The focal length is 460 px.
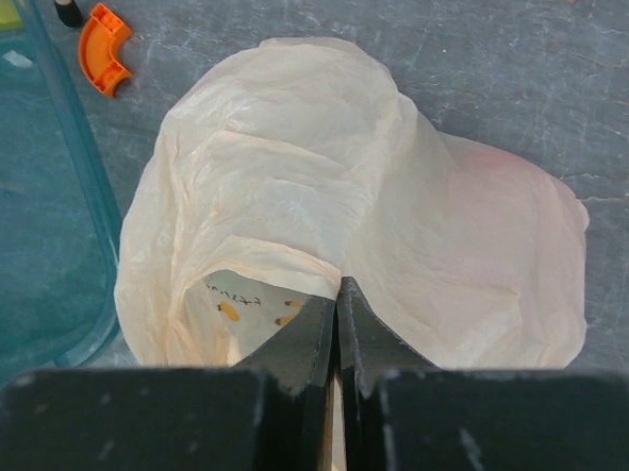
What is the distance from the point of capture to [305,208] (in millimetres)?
176

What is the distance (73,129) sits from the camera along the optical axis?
0.45 metres

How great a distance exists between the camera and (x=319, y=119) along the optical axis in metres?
0.22

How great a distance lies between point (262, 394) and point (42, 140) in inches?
20.16

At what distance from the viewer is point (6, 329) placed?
0.46 metres

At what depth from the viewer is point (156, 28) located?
0.46 m

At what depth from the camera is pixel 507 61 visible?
426 millimetres

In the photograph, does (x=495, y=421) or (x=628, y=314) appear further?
(x=628, y=314)

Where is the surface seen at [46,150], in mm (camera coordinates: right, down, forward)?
(-261, -83, 462)

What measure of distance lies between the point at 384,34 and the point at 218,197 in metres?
0.33

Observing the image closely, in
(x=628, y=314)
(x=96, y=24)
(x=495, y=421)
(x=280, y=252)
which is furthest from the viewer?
(x=96, y=24)

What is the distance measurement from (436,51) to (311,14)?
0.13m

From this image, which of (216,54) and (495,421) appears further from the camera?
(216,54)

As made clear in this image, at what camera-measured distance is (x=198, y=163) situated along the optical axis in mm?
208

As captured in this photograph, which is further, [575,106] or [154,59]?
[154,59]

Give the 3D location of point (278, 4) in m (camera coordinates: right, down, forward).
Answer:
(-0.035, -0.226, 0.449)

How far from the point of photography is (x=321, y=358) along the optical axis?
84 mm

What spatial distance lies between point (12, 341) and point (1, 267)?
7.3 centimetres

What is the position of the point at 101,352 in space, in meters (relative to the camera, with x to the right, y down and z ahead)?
(-0.184, 0.102, 0.408)

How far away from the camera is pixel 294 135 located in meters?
0.21

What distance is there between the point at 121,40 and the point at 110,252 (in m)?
0.21

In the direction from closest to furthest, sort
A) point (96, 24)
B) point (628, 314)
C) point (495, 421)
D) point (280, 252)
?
point (495, 421), point (280, 252), point (628, 314), point (96, 24)

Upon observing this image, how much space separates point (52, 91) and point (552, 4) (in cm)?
49.3
